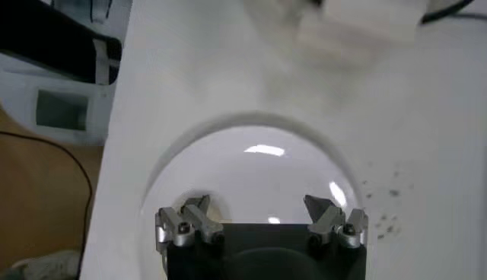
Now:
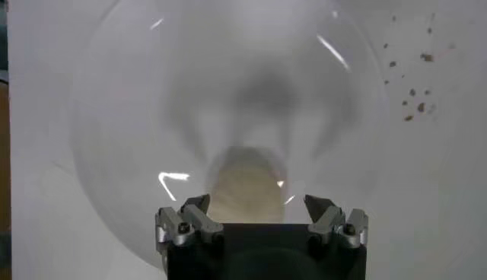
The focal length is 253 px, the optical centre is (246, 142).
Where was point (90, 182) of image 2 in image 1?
[142, 269]
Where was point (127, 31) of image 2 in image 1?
[185, 162]
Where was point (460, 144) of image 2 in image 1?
[421, 258]
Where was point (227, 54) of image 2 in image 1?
[252, 180]
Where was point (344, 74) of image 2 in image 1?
[334, 201]
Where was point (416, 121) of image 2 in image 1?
[387, 238]
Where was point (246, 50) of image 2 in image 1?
[265, 178]
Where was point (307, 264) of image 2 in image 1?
on the gripper
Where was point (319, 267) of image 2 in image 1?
on the gripper
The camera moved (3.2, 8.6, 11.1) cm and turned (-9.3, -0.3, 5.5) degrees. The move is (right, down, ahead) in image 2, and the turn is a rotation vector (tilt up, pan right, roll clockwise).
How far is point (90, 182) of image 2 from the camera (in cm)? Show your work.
In image 1: (142, 269)
Lens distortion: small
Without the rotation = (142, 269) rotated by (9.3, 0.3, -5.5) degrees = (160, 229)
Shift in x = 160 - 90 = 70 px
Pixels from centre = 160 - 246 = -86 px
Depth = (focal length · move right - pixels from centre · move ahead) / shift = (253 · 3.2 - (-86) · 11.1) / 70 = (809.6 - (-954.6)) / 70 = 1764.2 / 70 = 25.2 cm
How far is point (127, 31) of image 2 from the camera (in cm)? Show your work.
In image 1: (185, 162)
Lens distortion: small
Without the rotation = (185, 162) rotated by (9.3, 0.3, -5.5) degrees = (187, 127)
Shift in y = 127 - 31 = 96 px
Pixels from centre = 127 - 142 = -15 px
Depth = (focal length · move down - pixels from centre · move ahead) / shift = (253 · 8.6 - (-15) · 11.1) / 96 = (2175.8 - (-166.5)) / 96 = 2342.3 / 96 = 24.4 cm
